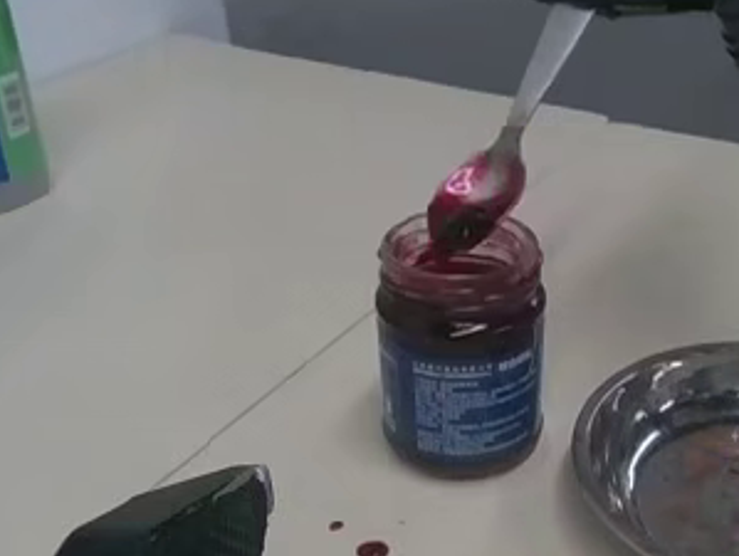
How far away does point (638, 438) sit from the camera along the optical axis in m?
0.337

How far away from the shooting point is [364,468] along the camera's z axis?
353 millimetres

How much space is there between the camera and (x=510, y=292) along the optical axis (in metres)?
0.312

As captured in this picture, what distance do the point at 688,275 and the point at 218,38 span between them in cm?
60.0

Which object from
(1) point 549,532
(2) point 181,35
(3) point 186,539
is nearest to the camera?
(3) point 186,539

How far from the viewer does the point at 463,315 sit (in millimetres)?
308

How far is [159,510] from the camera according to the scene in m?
0.082

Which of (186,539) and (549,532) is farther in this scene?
(549,532)

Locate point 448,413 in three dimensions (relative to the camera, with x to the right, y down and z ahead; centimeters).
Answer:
(2.6, 4.6, 32.6)

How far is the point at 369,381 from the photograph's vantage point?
0.401 metres

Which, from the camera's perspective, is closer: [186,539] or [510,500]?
[186,539]

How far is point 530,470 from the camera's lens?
1.128 ft

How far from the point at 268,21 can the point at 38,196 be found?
1.373 ft

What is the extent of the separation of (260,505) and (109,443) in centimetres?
29.4

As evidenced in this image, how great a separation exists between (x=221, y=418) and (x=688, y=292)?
0.721ft

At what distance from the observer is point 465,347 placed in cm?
31.2

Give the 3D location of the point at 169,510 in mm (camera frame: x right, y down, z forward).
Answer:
(-16, 19, 82)

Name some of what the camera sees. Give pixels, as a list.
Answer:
- glass jar (458,362)
